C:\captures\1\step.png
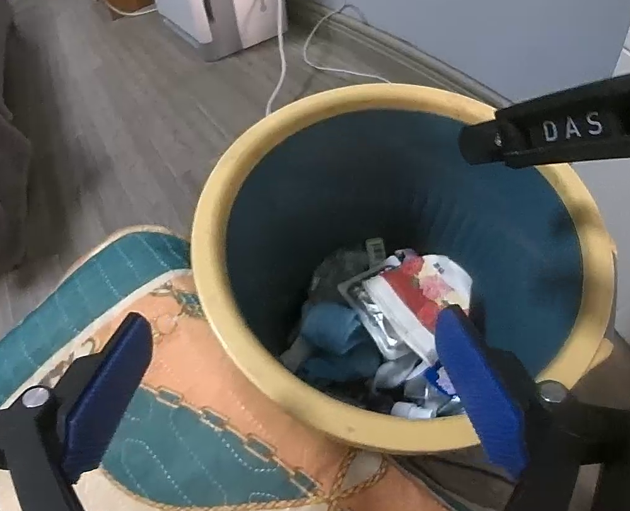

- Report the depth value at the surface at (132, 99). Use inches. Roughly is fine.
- 30 inches.
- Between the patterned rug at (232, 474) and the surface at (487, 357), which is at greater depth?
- The patterned rug at (232, 474).
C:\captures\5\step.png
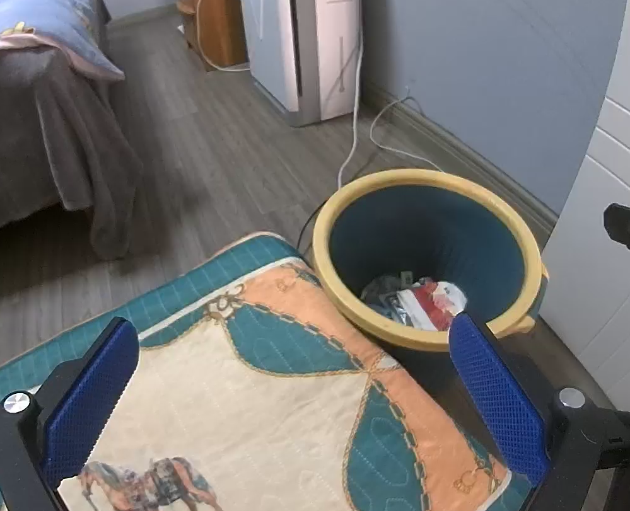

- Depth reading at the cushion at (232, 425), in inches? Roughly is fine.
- 12 inches.
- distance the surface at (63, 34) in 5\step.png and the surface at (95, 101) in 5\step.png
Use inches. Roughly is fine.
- 7 inches.
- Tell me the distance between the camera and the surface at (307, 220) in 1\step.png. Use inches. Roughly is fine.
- 13 inches.
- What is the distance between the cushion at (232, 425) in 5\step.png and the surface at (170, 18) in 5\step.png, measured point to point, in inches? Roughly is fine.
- 117 inches.
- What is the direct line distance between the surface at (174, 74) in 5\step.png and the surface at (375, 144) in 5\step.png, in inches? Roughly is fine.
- 40 inches.
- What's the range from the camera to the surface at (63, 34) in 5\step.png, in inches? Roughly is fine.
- 21 inches.
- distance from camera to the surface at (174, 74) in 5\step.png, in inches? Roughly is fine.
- 58 inches.
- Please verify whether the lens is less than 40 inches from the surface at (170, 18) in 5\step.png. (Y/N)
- N.
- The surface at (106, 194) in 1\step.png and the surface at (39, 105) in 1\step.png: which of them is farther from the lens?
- The surface at (39, 105) in 1\step.png.
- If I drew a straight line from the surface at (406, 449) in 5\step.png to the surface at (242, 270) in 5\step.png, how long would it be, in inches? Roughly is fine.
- 10 inches.
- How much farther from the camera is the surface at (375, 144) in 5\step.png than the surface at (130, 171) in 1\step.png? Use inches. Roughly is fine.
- 15 inches.
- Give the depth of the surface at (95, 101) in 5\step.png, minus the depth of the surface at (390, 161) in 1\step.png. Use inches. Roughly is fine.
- 13 inches.
